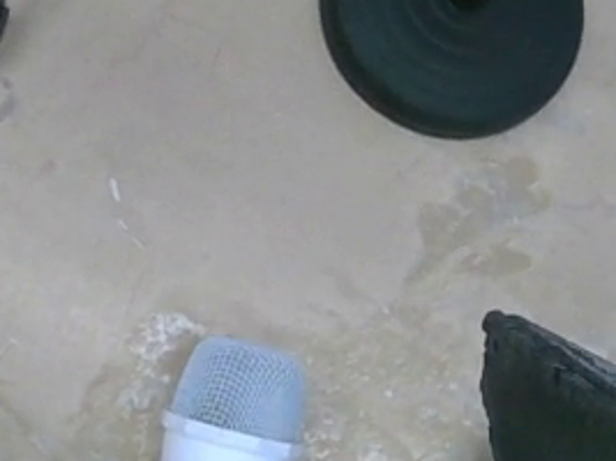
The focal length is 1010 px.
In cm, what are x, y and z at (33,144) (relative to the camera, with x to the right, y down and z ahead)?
(-10.7, -3.4, 38.0)

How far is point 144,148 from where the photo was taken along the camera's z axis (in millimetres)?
390

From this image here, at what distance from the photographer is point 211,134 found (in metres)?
0.40

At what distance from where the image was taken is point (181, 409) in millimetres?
341

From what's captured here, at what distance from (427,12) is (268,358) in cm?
15.6

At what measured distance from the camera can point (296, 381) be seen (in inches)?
13.83

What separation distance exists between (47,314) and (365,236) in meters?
0.13

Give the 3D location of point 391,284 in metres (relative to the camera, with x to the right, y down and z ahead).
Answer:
(0.031, 0.021, 0.402)

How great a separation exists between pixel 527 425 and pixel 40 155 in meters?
0.28

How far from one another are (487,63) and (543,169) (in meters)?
0.05

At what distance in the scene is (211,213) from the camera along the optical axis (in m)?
0.39

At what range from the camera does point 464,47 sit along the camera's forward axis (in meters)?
0.41

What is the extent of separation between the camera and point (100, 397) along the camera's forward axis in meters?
0.37

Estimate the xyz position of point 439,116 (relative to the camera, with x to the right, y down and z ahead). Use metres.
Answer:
(0.051, -0.046, 0.406)

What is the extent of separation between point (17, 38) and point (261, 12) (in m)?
0.10

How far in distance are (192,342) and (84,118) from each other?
0.10 meters

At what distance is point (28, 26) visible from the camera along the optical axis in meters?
0.39

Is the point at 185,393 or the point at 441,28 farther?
the point at 441,28

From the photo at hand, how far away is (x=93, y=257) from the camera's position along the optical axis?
14.92 inches

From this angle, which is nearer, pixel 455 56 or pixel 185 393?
pixel 185 393
